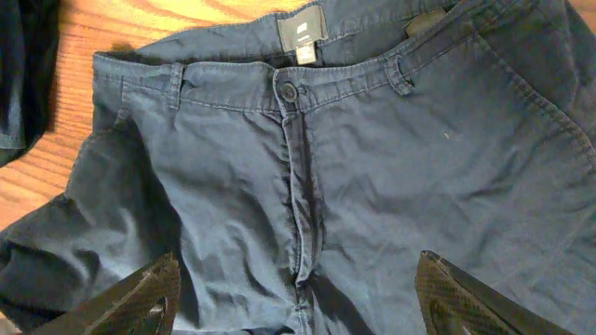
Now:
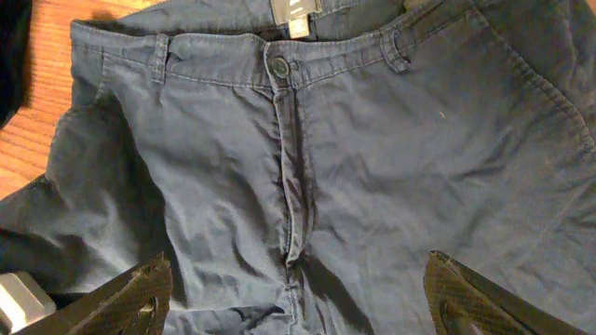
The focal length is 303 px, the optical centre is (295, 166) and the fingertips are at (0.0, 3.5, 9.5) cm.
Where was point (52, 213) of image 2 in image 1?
[72, 230]
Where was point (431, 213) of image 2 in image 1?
[439, 233]
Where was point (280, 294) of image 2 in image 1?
[290, 314]
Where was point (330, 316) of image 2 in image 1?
out of view
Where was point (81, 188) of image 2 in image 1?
[102, 206]
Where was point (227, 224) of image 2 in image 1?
[239, 244]
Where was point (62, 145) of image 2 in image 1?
[85, 166]
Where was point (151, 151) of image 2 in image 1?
[166, 173]
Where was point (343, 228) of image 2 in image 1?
[351, 248]
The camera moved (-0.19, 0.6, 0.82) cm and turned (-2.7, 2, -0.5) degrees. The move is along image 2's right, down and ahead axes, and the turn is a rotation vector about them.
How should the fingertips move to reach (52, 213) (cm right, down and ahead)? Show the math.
Same point in image 1: (72, 230)
Lens distortion: small
With the camera's turn undone = (72, 230) rotated by (2.7, -2, 0.5) degrees = (57, 215)
Shift in x = 57 - 52 = 5 px, too small to triangulate
Depth ~ 22.0 cm
Right of the camera ~ -17.8 cm
Down from the camera ~ 3.5 cm
Offset = (right, down, depth) - fingertips = (-17.8, 3.5, 22.0) - (0.0, 3.5, 9.5) = (-17.8, 0.0, 12.5) cm
Between the fingers? no
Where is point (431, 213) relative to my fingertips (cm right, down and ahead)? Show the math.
Same point in image 1: (439, 233)
Lens distortion: small
With the camera's turn undone = (439, 233) rotated by (2.7, -2, 0.5) degrees = (424, 218)
Shift in x = 424 - 431 = -7 px, too small to triangulate
Depth ~ 25.1 cm
Right of the camera = (x - centre x) * depth / focal length = (431 - 295) * 25.1 / 303 = 11.3 cm
Down from the camera = (y - centre y) * depth / focal length = (213 - 166) * 25.1 / 303 = 3.9 cm
Offset = (right, down, depth) - fingertips = (11.3, 3.9, 25.1) - (0.0, 3.5, 9.5) = (11.3, 0.4, 15.6) cm
Between the fingers? no
